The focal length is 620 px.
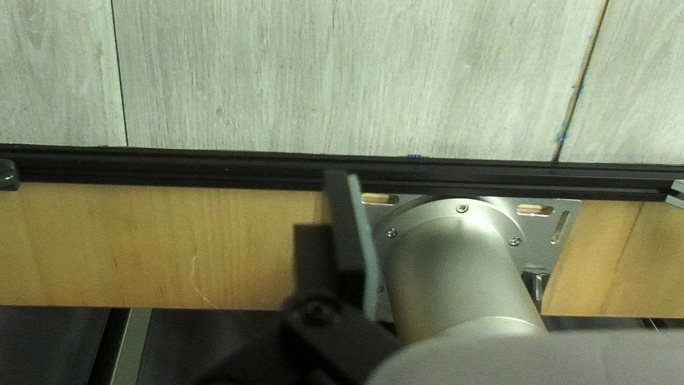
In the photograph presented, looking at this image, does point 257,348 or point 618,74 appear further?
point 618,74

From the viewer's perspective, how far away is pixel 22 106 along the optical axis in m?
0.406

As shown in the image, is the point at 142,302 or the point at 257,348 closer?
the point at 257,348

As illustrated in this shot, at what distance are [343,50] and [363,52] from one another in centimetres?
1.4

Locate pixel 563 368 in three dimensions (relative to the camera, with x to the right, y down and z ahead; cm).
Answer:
(2.7, 2.2, 8.0)

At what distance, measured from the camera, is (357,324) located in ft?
0.341

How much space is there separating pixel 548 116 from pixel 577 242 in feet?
0.388

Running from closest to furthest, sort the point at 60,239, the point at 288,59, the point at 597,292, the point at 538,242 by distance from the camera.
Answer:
the point at 288,59 < the point at 60,239 < the point at 538,242 < the point at 597,292

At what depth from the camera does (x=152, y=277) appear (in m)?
0.497

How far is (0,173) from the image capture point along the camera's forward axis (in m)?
0.401

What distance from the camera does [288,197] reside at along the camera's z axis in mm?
462

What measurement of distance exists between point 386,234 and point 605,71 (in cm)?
18.9

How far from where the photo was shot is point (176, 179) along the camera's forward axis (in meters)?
0.434

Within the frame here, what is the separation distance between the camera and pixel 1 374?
52.9 cm

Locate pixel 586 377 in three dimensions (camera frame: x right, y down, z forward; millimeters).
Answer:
(30, 23, 78)

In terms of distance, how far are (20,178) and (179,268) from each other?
0.463ft

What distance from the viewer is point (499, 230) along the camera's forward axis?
46.6 cm

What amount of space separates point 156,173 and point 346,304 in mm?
348

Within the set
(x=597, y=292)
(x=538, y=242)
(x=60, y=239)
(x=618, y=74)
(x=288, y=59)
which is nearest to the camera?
(x=288, y=59)

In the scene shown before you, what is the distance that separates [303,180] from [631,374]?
0.373 m

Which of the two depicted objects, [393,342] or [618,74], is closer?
[393,342]

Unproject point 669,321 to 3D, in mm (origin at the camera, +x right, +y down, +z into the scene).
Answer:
(289, 114, 576)

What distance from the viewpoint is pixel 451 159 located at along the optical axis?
461 mm
